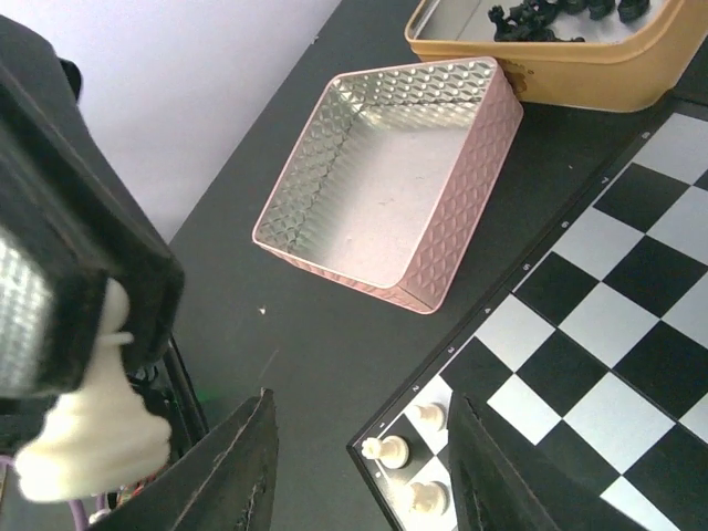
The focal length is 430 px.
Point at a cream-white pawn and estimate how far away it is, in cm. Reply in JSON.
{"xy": [422, 498], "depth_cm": 21.3}
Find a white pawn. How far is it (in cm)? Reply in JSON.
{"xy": [389, 450], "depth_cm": 24.4}
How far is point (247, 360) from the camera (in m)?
0.392
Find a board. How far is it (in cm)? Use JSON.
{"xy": [583, 353], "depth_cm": 21.1}
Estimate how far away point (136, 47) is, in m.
0.523
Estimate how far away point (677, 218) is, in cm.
20.8
